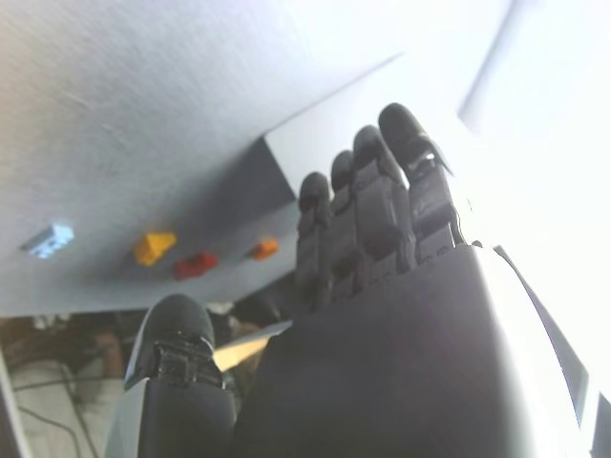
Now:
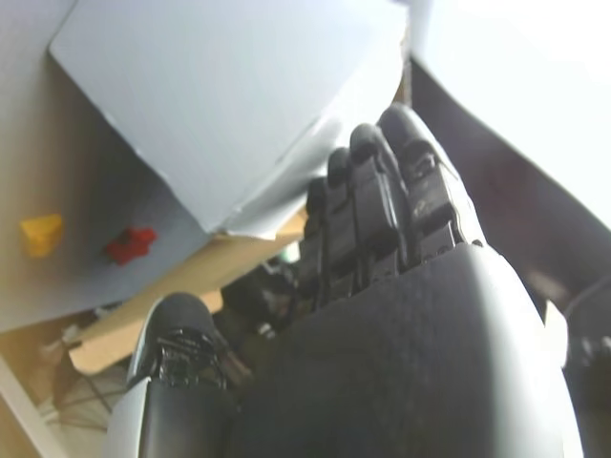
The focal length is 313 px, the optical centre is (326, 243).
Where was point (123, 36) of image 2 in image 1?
[330, 156]
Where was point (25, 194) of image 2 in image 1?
[169, 216]
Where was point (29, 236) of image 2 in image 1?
[151, 247]
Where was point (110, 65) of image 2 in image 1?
[314, 170]
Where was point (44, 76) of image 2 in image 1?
[244, 150]
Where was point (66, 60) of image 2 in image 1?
[276, 152]
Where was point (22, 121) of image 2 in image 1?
[210, 172]
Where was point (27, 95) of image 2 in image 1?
[226, 158]
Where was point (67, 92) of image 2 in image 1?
[248, 161]
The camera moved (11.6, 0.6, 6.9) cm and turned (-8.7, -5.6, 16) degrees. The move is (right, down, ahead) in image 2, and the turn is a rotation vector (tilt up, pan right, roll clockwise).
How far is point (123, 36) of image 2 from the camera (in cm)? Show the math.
In image 1: (330, 156)
Lens distortion: small
Without the rotation = (330, 156) rotated by (8.7, 5.6, -16) degrees = (329, 101)
Shift in x = 329 - 123 = 206 px
Pixels from centre = 329 - 326 = 3 px
Depth = (focal length * move right - pixels from centre * move ahead) / shift = (313 * 11.6 - 3 * 6.9) / 206 = (3630.8 - 20.7) / 206 = 3610.1 / 206 = 17.5 cm
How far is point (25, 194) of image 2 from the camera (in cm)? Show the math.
In image 1: (169, 216)
Lens distortion: small
Without the rotation = (169, 216) rotated by (8.7, 5.6, -16) degrees = (196, 209)
Shift in x = 196 - 25 = 171 px
Pixels from centre = 196 - 326 = -130 px
Depth = (focal length * move right - pixels from centre * move ahead) / shift = (313 * 11.6 - (-130) * 6.9) / 171 = (3630.8 - (-897)) / 171 = 4527.8 / 171 = 26.5 cm
